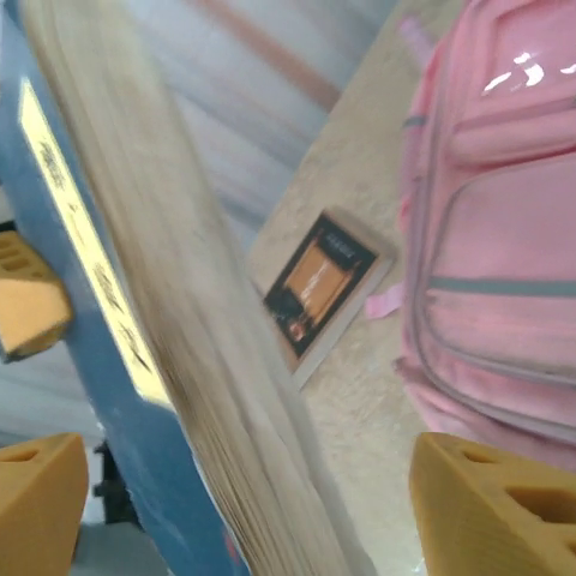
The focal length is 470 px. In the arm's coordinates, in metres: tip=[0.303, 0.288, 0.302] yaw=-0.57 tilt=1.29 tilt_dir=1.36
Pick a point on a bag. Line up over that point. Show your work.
Bag: at (516, 363)
Where the gripper would land: right of the image
Gap right in the image ≈ -0.022 m
Gap up in the image ≈ 0.110 m
Image right, in the arm's axes = (cos(yaw), sin(yaw)) = (cos(-0.57), sin(-0.57)) = (0.842, -0.540)
Image up, in the arm's axes = (-sin(yaw), cos(yaw)) = (0.540, 0.842)
Move = gap right * image right + gap up * image up = -0.022 * (0.842, -0.540) + 0.110 * (0.540, 0.842) = (0.041, 0.104) m
Goal = tip + move = (0.303, 0.288) + (0.041, 0.104) = (0.344, 0.392) m
Length of the move = sqrt(0.041^2 + 0.104^2) = 0.112 m
Already lined up (within 0.02 m)? 0.112 >= 0.02, so no
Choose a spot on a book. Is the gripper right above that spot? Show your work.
Book: at (340, 263)
Where the gripper would land: right of the image
Gap right in the image ≈ -0.173 m
Gap up in the image ≈ 0.309 m
Image right, in the arm's axes = (cos(yaw), sin(yaw)) = (cos(-0.57), sin(-0.57)) = (0.842, -0.540)
Image up, in the arm's axes = (-sin(yaw), cos(yaw)) = (0.540, 0.842)
Move = gap right * image right + gap up * image up = -0.173 * (0.842, -0.540) + 0.309 * (0.540, 0.842) = (0.021, 0.354) m
Goal = tip + move = (0.303, 0.288) + (0.021, 0.354) = (0.324, 0.642) m
Length of the move = sqrt(0.021^2 + 0.354^2) = 0.355 m
Lined up (within 0.02 m)? 0.355 >= 0.02, so no
